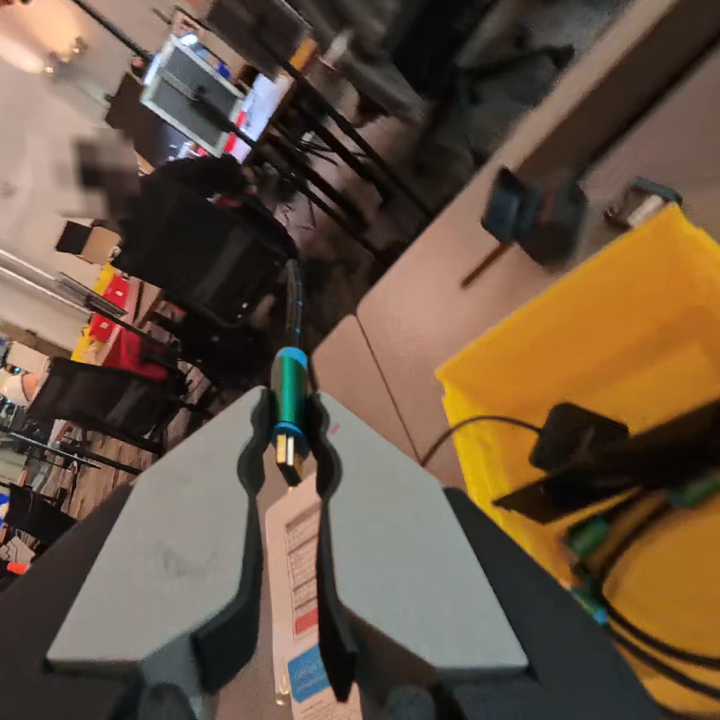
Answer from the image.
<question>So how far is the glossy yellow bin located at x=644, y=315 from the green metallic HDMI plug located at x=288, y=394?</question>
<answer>0.42 m</answer>
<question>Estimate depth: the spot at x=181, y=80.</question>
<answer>1.77 m</answer>
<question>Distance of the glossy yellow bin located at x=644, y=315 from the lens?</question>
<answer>0.46 m</answer>
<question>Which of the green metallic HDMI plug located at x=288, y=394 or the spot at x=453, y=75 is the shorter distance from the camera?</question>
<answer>The green metallic HDMI plug located at x=288, y=394</answer>
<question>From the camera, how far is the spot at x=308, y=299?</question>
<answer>2.82 m</answer>
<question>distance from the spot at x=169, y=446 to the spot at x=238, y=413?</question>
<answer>3.52 m</answer>
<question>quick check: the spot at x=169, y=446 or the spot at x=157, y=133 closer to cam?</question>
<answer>The spot at x=157, y=133</answer>
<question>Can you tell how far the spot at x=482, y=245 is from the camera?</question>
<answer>0.70 m</answer>
